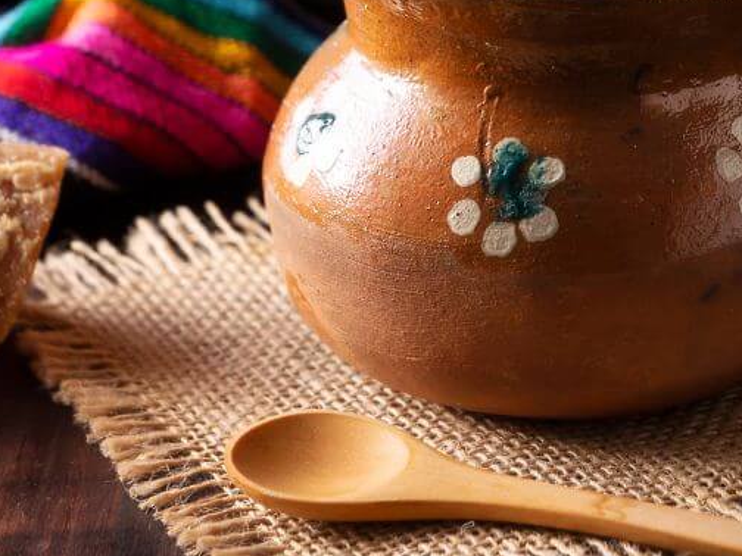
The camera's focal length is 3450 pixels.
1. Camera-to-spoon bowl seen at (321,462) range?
The spoon bowl seen at (321,462) sits about 23.0 inches away.
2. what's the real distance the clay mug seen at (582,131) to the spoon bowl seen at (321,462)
2.8 inches or so.
